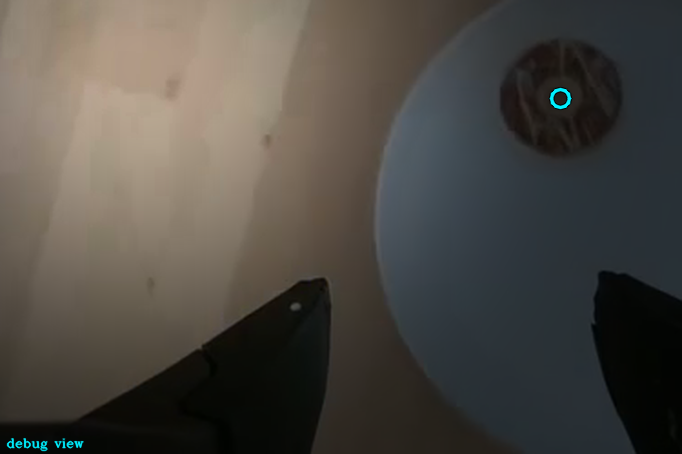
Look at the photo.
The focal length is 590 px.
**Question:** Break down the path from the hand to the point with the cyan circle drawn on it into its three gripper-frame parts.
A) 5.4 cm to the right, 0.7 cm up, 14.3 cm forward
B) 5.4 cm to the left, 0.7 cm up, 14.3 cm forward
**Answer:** A

